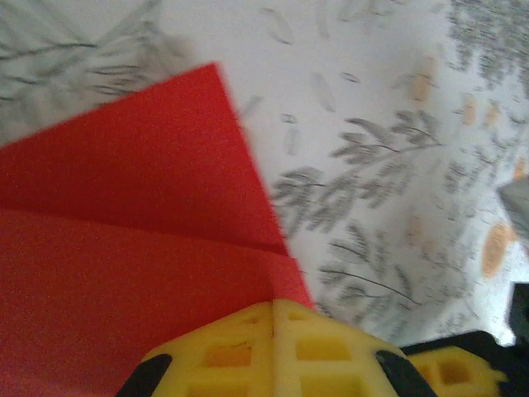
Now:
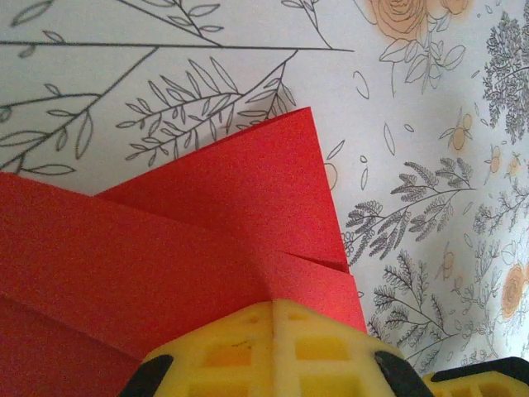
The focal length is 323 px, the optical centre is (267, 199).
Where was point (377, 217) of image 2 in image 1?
[315, 185]
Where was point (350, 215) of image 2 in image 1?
[275, 186]
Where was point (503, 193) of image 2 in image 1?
[479, 147]
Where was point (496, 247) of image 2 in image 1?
[472, 206]
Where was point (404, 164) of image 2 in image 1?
[347, 121]
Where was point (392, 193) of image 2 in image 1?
[333, 156]
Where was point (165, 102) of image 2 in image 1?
out of view
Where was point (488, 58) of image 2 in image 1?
out of view
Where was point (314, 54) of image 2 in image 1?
out of view
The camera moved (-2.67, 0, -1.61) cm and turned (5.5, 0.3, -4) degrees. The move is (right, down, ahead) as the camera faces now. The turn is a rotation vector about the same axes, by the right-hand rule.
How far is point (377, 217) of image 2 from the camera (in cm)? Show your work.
In image 1: (315, 185)
Lens distortion: small
With the camera's turn undone = (315, 185) rotated by (-5.5, -0.3, 4) degrees = (313, 219)
Parallax in x = 313 - 377 = -64 px
Pixels from centre = 313 - 267 = 46 px
Depth = (focal length · move right - pixels from centre · move ahead) / parallax = (323 · (-2.67) - 46 · (-1.61)) / (-64) = (-862.41 - (-74.06)) / (-64) = -788.35 / (-64) = 12.3 cm
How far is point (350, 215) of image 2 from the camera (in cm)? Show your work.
In image 1: (275, 186)
Lens distortion: small
With the camera's turn undone = (275, 186) rotated by (-5.5, -0.3, 4) degrees = (273, 218)
Parallax in x = 273 - 350 = -77 px
Pixels from centre = 273 - 267 = 6 px
Depth = (focal length · move right - pixels from centre · move ahead) / parallax = (323 · (-2.67) - 6 · (-1.61)) / (-77) = (-862.41 - (-9.66)) / (-77) = -852.75 / (-77) = 11.1 cm
